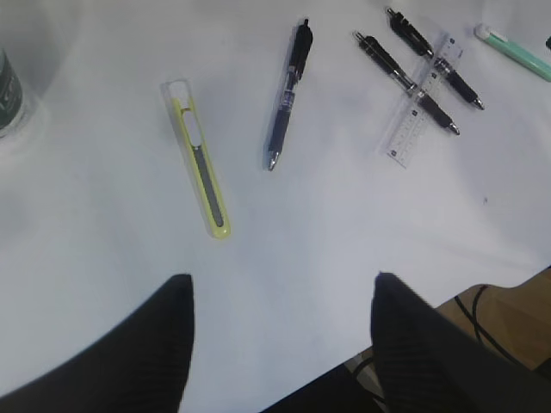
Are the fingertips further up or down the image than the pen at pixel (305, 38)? down
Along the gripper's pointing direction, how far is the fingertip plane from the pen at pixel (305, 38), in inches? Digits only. 12.1
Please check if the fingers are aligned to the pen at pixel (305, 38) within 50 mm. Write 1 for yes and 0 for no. 0
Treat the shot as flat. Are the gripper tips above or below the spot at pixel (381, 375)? above
